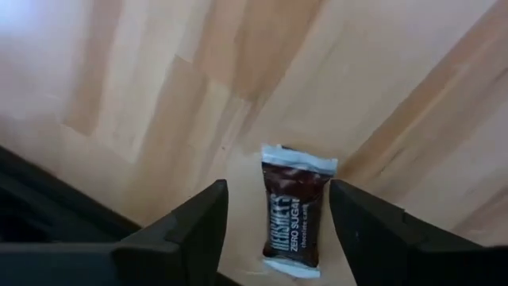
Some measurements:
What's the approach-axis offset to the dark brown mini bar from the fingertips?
~6 mm.
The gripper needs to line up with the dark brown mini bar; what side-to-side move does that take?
6 mm right.
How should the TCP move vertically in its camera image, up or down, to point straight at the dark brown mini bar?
Down.
